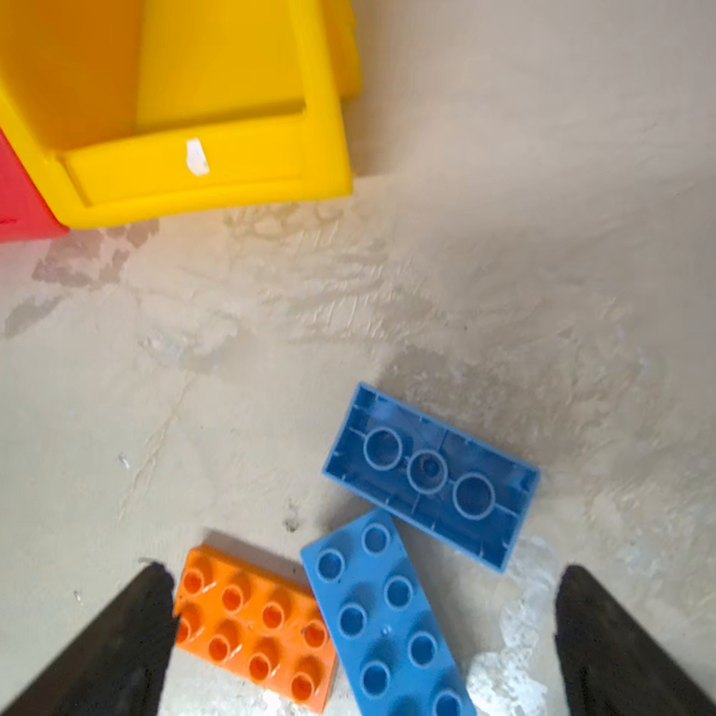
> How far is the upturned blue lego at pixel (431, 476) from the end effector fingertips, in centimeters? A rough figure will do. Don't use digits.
Eight centimetres.
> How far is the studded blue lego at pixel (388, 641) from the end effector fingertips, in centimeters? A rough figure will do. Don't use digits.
Eight centimetres.
